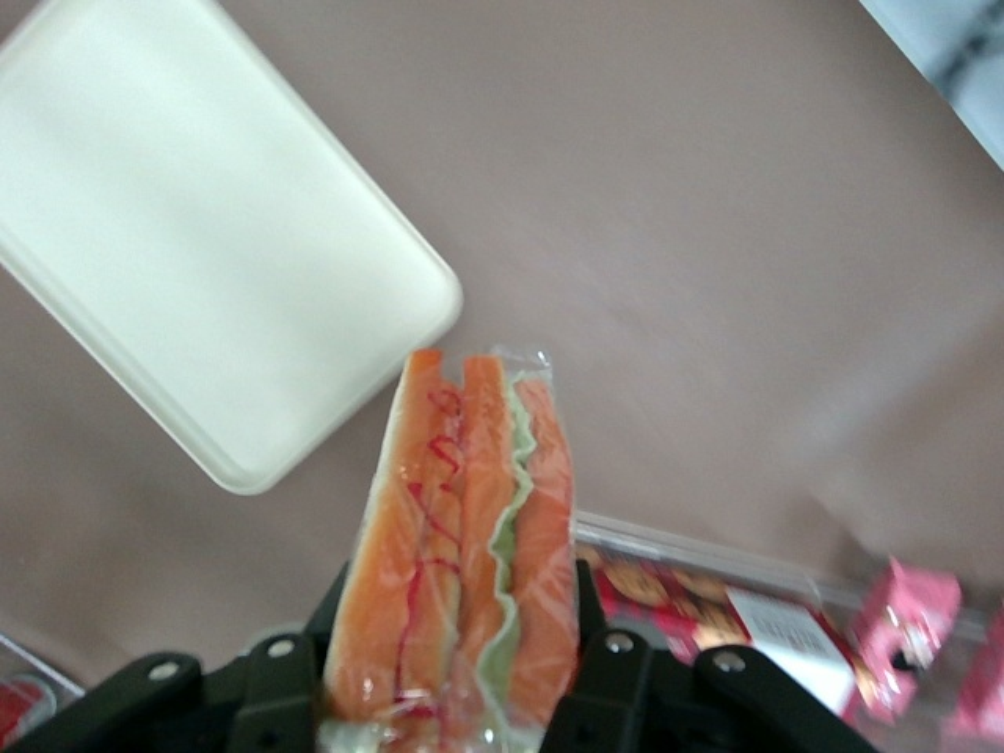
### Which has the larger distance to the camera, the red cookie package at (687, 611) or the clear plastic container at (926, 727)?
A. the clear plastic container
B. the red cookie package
A

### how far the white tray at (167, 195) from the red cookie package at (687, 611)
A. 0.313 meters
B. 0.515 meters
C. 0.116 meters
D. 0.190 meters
B

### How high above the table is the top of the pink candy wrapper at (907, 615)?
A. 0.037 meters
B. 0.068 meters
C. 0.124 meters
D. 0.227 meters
B

